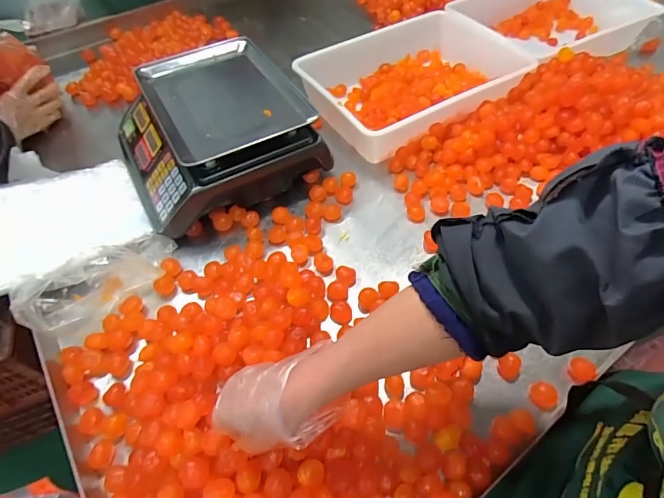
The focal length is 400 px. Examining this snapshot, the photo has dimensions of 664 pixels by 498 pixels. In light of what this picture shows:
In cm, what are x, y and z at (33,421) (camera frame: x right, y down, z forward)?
(-89.9, 51.9, 120.0)

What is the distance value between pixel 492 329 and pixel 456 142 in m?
0.513

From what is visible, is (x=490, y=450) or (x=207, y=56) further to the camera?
(x=207, y=56)

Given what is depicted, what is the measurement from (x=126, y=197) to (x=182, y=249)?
15.8 centimetres

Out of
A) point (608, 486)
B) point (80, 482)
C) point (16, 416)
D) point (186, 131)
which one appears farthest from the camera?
point (16, 416)

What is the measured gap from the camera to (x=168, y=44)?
1.020 m

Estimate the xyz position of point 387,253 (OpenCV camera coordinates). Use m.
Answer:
(0.091, 0.007, 0.653)

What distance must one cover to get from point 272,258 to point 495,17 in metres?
0.904

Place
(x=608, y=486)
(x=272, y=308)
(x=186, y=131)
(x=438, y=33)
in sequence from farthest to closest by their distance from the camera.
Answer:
(x=438, y=33)
(x=186, y=131)
(x=272, y=308)
(x=608, y=486)

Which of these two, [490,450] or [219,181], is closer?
[490,450]

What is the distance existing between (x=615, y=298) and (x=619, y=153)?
8.8 centimetres

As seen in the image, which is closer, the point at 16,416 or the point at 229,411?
the point at 229,411

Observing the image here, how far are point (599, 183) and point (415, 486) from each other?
0.369m

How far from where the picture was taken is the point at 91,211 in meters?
0.677

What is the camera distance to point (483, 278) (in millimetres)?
305

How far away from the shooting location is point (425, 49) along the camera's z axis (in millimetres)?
962

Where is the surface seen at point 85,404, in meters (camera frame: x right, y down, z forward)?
(-0.313, 0.197, 0.505)

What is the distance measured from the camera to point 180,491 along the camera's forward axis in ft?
1.409

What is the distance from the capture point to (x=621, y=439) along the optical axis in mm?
352

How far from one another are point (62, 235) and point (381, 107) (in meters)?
0.650

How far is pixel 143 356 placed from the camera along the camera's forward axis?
52.8 cm

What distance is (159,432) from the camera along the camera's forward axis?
45.8 centimetres

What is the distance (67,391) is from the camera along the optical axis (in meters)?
0.510
